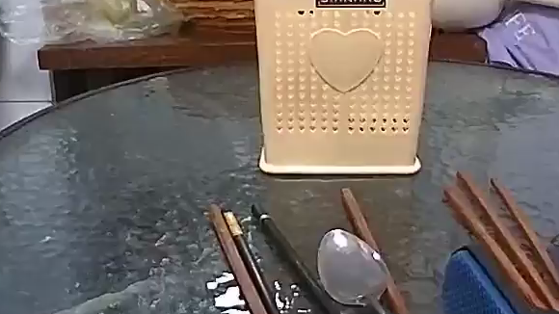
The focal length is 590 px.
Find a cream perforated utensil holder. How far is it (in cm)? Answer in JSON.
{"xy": [340, 40], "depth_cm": 44.3}
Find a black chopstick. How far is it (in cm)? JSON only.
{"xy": [276, 236], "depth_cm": 38.2}
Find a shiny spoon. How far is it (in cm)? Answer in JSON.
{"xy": [351, 267], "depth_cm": 31.5}
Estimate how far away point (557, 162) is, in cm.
46.1
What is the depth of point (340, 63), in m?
0.448
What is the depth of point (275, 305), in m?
0.310
